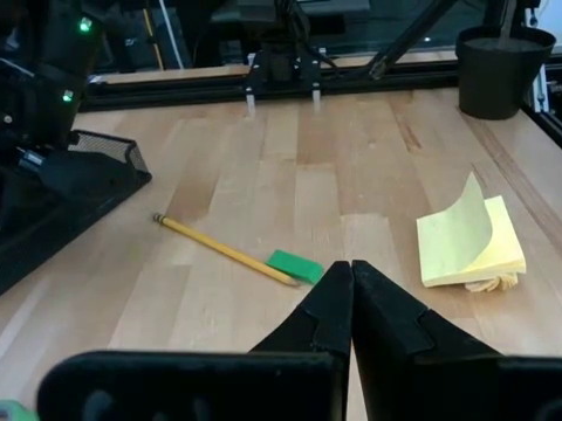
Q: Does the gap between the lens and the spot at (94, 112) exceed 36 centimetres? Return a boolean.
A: true
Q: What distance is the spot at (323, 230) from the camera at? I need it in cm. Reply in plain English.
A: It's 37.0 centimetres away.
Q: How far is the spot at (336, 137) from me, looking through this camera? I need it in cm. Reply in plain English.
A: About 50.8 centimetres from the camera.
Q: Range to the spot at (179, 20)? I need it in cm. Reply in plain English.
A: About 88.0 centimetres from the camera.
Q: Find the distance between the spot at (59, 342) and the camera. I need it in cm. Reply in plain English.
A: About 30.8 centimetres.
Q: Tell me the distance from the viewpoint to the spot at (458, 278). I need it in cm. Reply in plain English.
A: Close to 28.8 centimetres.
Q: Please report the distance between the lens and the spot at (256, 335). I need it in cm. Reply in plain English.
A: Its depth is about 29.0 centimetres.
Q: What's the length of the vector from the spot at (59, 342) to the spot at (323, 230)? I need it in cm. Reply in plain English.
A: Just about 23.8 centimetres.
